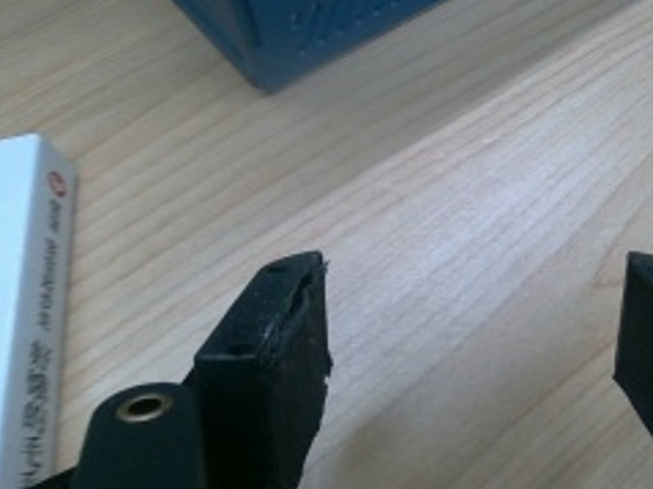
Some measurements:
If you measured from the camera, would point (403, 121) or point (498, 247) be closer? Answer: point (498, 247)
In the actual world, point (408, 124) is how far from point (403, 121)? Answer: around 0.002 metres
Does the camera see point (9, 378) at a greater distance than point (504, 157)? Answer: no
